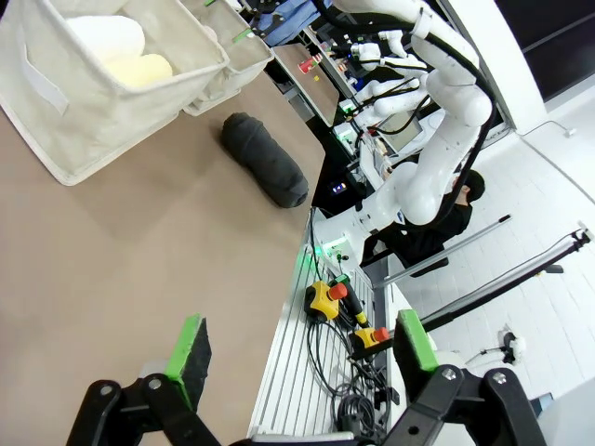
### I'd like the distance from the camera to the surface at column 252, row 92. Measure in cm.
I'd say 85.3 cm.

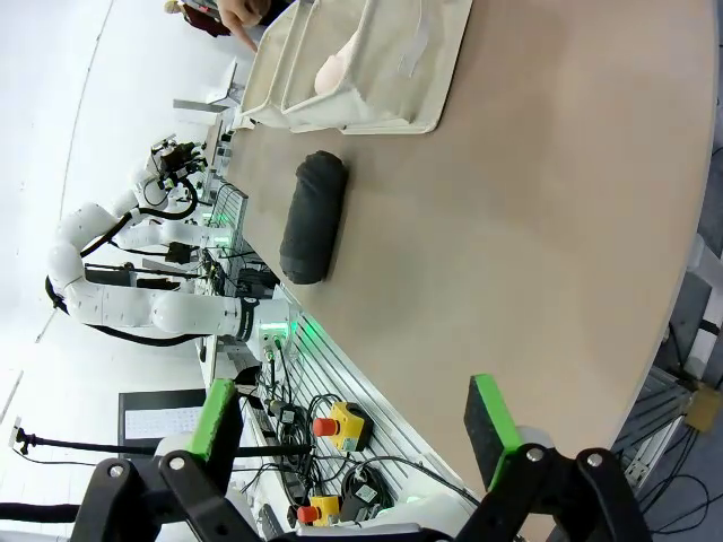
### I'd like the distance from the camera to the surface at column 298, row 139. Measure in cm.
I'd say 88.2 cm.

